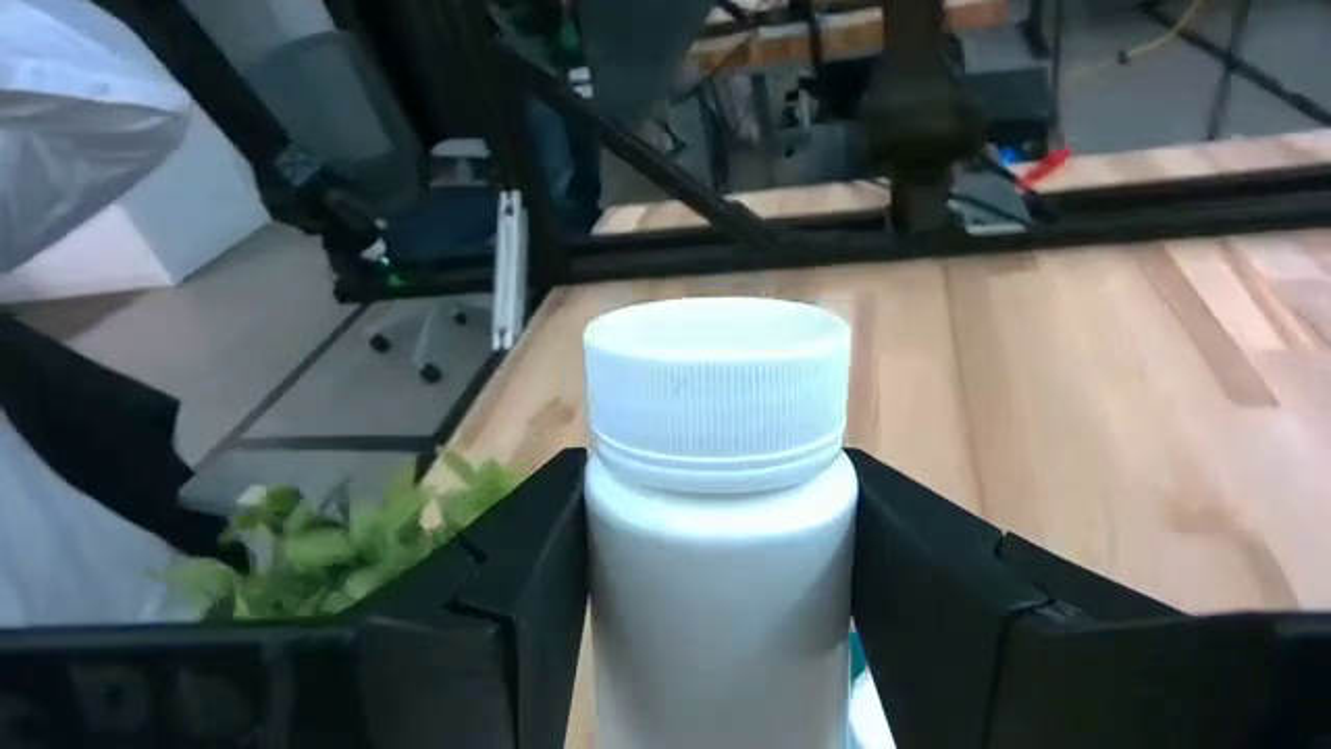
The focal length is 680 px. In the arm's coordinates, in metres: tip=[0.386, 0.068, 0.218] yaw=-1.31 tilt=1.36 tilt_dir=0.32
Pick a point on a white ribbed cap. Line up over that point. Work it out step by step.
White ribbed cap: at (718, 373)
Spot straight below the gripper: (727, 484)
Offset right in the image ≈ 0.005 m
Offset up in the image ≈ -0.020 m, ignoring height (the point only appears above the landing spot because of the viewpoint)
Image right, in the arm's axes = (cos(yaw), sin(yaw)) = (cos(-1.31), sin(-1.31)) = (0.258, -0.966)
Image up, in the arm's axes = (-sin(yaw), cos(yaw)) = (0.966, 0.258)
Move = offset right * image right + offset up * image up = 0.005 * (0.258, -0.966) + (-0.020) * (0.966, 0.258) = (-0.018, -0.010) m
Target = tip + move = (0.386, 0.068) + (-0.018, -0.010) = (0.368, 0.058) m
Distance to move = sqrt((-0.018)^2 + (-0.010)^2) = 0.021 m
Lined up before moving (within 0.02 m)? 0.021 >= 0.02, so no
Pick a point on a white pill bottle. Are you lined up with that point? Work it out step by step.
White pill bottle: at (722, 489)
Spot straight below the gripper: (727, 484)
Offset right in the image ≈ 0.002 m
Offset up in the image ≈ -0.024 m
Image right, in the arm's axes = (cos(yaw), sin(yaw)) = (cos(-1.31), sin(-1.31)) = (0.258, -0.966)
Image up, in the arm's axes = (-sin(yaw), cos(yaw)) = (0.966, 0.258)
Move = offset right * image right + offset up * image up = 0.002 * (0.258, -0.966) + (-0.024) * (0.966, 0.258) = (-0.023, -0.008) m
Target = tip + move = (0.386, 0.068) + (-0.023, -0.008) = (0.363, 0.060) m
Distance to move = sqrt((-0.023)^2 + (-0.008)^2) = 0.024 m
Lined up (within 0.02 m)? 0.024 >= 0.02, so no
